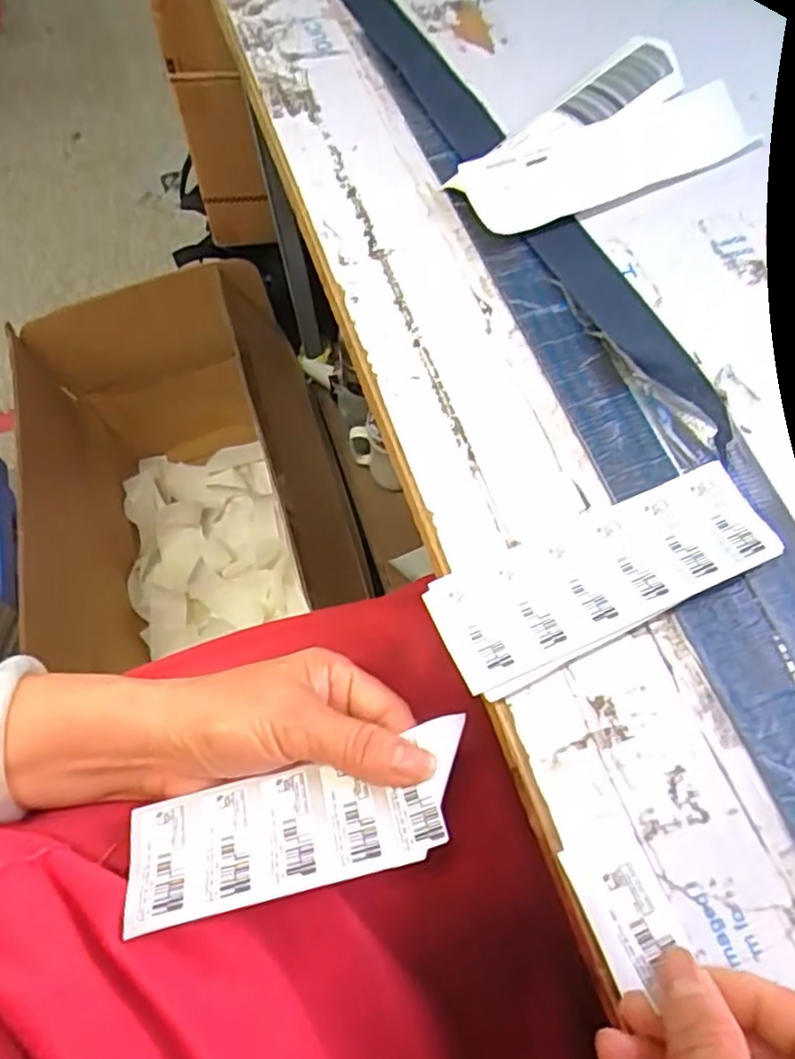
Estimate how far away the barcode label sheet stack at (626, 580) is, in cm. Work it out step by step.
Edge pixels: (449, 655), (750, 503)
Physical size ~ 15.5 cm
Apparent size = sqrt((750 - 449)**2 + (655 - 503)**2) = 337 px
Focal length ~ 670 px
Distance from the camera = focal length * physical size / apparent size = 670 * 15.5 / 337 = 30.8 cm
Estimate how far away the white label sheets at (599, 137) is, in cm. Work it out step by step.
Edge pixels: (481, 224), (721, 82)
Physical size ~ 18.4 cm
Apparent size = sqrt((721 - 481)**2 + (224 - 82)**2) = 279 px
Distance from the camera = focal length * physical size / apparent size = 670 * 18.4 / 279 = 44.2 cm
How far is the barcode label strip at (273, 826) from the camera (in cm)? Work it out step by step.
Edge pixels: (126, 880), (448, 783)
Physical size ~ 13.5 cm
Apparent size = sqrt((448 - 126)**2 + (880 - 783)**2) = 336 px
Distance from the camera = focal length * physical size / apparent size = 670 * 13.5 / 336 = 26.9 cm
